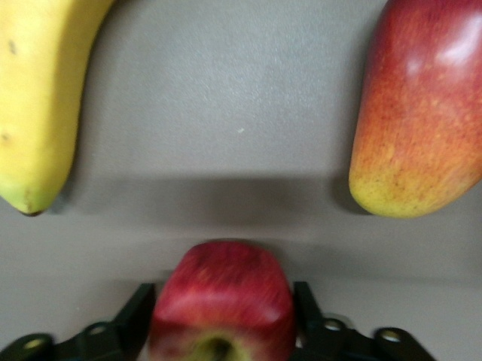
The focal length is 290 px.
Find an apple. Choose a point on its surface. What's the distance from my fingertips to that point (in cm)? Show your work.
Where the fingertips would meet: pixel (225, 293), depth ≈ 16.4 cm
Apple: pixel (224, 307), depth ≈ 11.6 cm
Forward = object depth − fingertip depth = 11.6 − 16.4 = -4.8 cm
Right of the fingertips ≈ 0.3 cm
Down from the fingertips ≈ -1.2 cm
Distance = √(forward² + right² + down²) = √((-4.8)² + 0.3² + (-1.2)²) = 5.0 cm
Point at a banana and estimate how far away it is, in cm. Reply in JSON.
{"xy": [47, 35], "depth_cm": 12.2}
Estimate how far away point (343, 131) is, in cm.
15.8
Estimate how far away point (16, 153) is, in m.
0.131
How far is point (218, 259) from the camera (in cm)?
13.5
